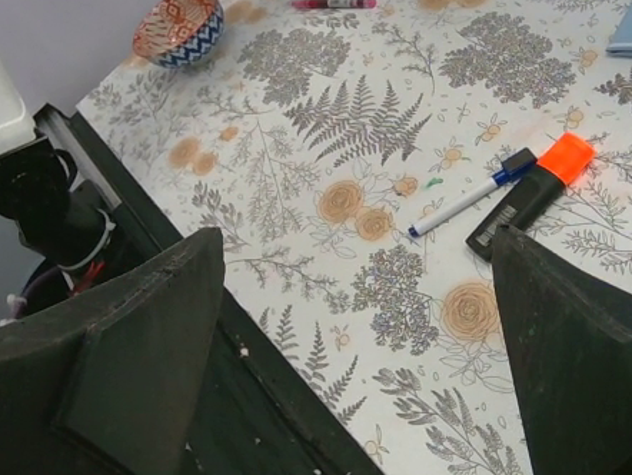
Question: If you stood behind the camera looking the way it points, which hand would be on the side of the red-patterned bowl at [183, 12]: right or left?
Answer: left

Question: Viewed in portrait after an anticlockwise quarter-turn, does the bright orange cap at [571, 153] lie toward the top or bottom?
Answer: top

